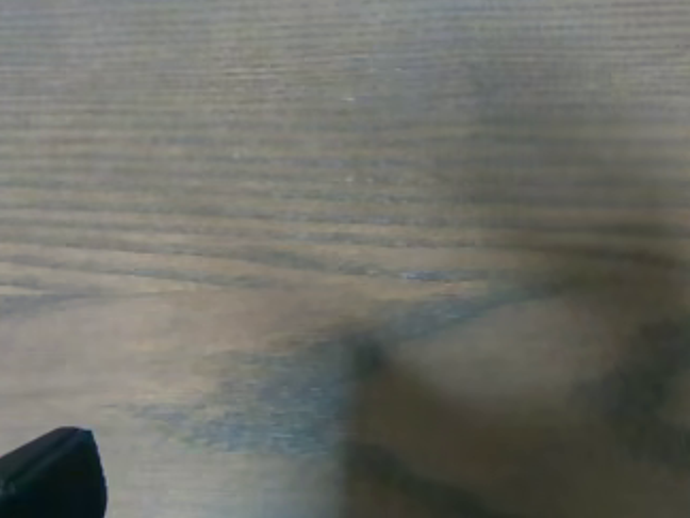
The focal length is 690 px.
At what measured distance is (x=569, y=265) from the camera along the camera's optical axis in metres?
0.193

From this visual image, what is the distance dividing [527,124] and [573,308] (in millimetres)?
61

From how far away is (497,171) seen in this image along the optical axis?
0.208 meters

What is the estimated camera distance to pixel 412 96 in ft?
0.736

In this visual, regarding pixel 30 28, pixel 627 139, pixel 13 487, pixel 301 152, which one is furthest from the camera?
pixel 30 28

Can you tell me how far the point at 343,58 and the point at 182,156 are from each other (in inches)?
2.50

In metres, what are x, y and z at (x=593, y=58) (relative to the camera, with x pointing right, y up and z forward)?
(0.081, 0.065, 0.216)

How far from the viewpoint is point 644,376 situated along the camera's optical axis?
0.177m

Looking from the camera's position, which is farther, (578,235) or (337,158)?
(337,158)

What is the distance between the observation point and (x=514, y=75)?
0.721 feet

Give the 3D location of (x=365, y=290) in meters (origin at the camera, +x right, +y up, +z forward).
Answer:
(0.006, -0.009, 0.202)

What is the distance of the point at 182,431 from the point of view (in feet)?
0.646

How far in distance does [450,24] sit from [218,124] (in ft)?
0.282

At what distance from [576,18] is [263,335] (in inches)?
5.75

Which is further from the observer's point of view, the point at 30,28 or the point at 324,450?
the point at 30,28

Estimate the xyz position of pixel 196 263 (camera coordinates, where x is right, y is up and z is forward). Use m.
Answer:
(-0.044, -0.001, 0.216)

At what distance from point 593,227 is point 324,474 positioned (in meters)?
0.102

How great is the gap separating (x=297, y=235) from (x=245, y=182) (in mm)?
26

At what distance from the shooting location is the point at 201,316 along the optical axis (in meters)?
0.209

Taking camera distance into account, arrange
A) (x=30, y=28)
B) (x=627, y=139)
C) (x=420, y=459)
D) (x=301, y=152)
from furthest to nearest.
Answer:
(x=30, y=28), (x=301, y=152), (x=627, y=139), (x=420, y=459)

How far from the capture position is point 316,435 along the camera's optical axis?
189mm

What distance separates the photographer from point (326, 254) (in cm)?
20.9

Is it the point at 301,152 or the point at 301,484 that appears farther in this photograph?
the point at 301,152
